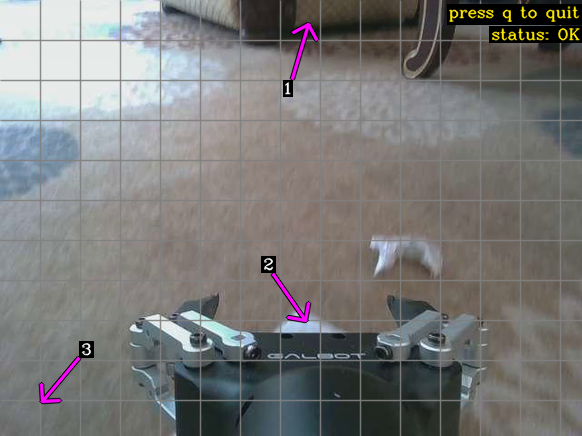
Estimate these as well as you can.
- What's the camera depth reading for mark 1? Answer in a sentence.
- I'd say 1201 mm.
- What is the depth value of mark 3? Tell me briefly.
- Looks like 238 mm.
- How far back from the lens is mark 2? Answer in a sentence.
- It's 297 mm away.
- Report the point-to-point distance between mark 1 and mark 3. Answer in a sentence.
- It's about 1264 mm.
